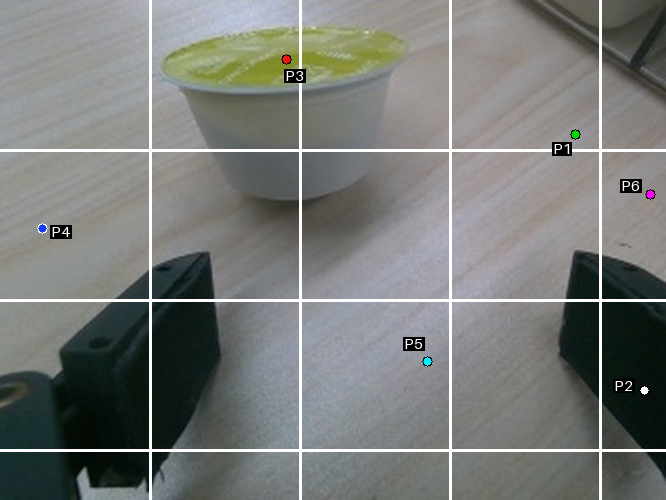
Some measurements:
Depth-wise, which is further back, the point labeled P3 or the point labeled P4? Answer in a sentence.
The point labeled P4, it's more distant.

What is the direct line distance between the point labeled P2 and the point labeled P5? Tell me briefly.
4cm

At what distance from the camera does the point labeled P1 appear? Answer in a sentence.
The point labeled P1 sits about 13cm away.

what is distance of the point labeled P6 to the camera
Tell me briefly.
About 12cm from the camera.

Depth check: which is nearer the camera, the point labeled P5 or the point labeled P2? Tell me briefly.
Going with the point labeled P2.

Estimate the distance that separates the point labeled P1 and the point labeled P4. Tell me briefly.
Best guess: 15cm.

